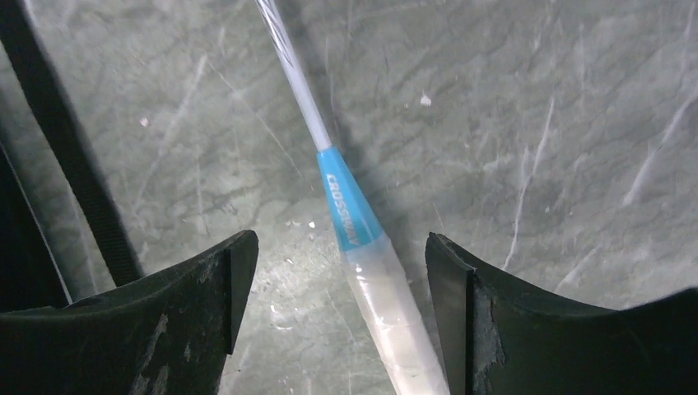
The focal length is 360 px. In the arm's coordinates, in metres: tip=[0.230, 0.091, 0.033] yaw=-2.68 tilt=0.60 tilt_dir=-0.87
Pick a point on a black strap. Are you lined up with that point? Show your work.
Black strap: at (47, 98)
Where the gripper would land if it went straight down: (346, 231)
Offset right in the picture ≈ -0.153 m
Offset up in the picture ≈ 0.058 m
Picture right, in the arm's axes = (cos(yaw), sin(yaw)) = (cos(-2.68), sin(-2.68)) = (-0.895, -0.445)
Picture up, in the arm's axes = (-sin(yaw), cos(yaw)) = (0.445, -0.895)
Move = offset right × picture right + offset up × picture up = -0.153 × (-0.895, -0.445) + 0.058 × (0.445, -0.895) = (0.163, 0.016) m
Goal = tip + move = (0.230, 0.091) + (0.163, 0.016) = (0.393, 0.107) m
Length of the move = √(0.163² + 0.016²) = 0.164 m
Lined up (within 0.02 m)? 0.164 ≥ 0.02, so no
